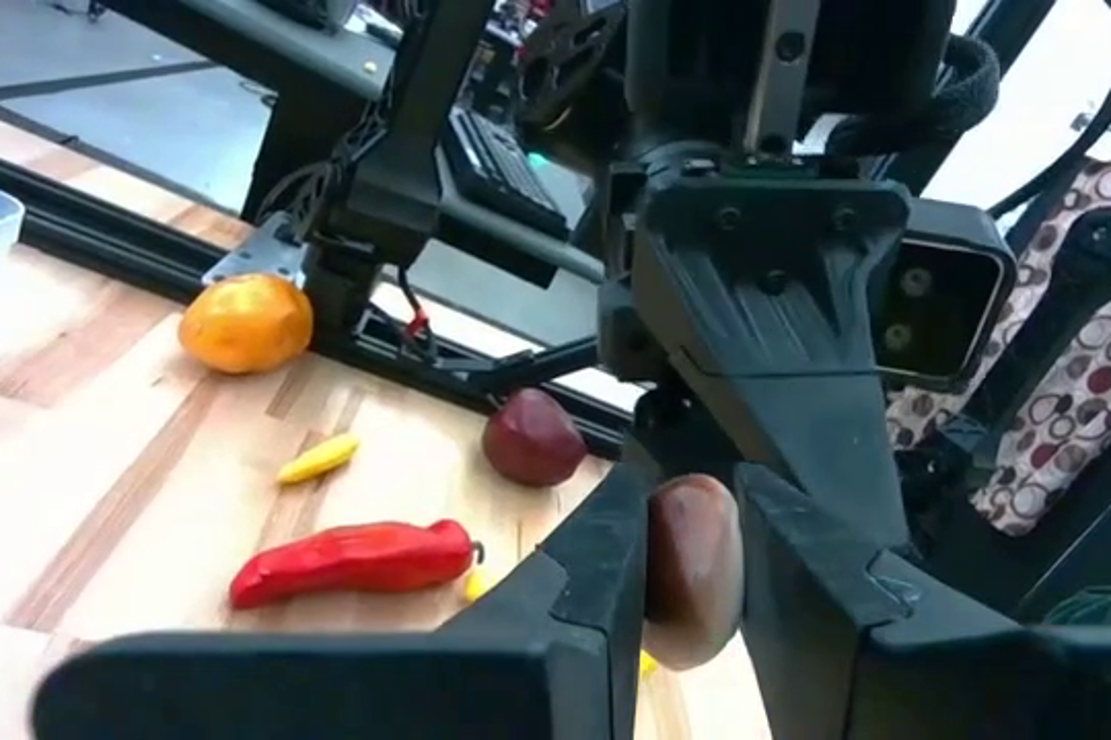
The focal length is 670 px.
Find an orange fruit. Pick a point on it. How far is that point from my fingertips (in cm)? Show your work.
Where the fingertips would meet: pixel (691, 492), depth ~ 11.0 cm
Orange fruit: pixel (245, 325), depth ~ 42.3 cm
Forward = object depth - fingertip depth = 42.3 - 11.0 = 31.3 cm
Right of the fingertips ~ -25.5 cm
Down from the fingertips ~ -5.1 cm
Straight-line distance = sqrt(forward**2 + right**2 + down**2) = sqrt(31.3**2 + (-25.5)**2 + (-5.1)**2) = 40.7 cm
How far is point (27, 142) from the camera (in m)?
0.545
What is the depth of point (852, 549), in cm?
7.4
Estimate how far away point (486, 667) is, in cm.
3.5
